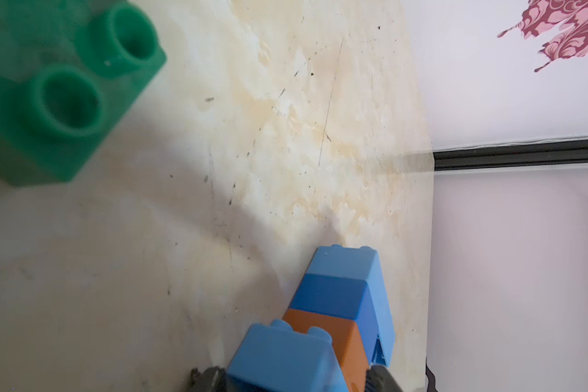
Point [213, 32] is 0.0 centimeters above the table.
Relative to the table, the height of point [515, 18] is 11.7 centimeters.
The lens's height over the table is 7.0 centimeters.
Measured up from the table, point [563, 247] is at 20.5 centimeters.
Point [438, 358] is 1.9 centimeters above the table.
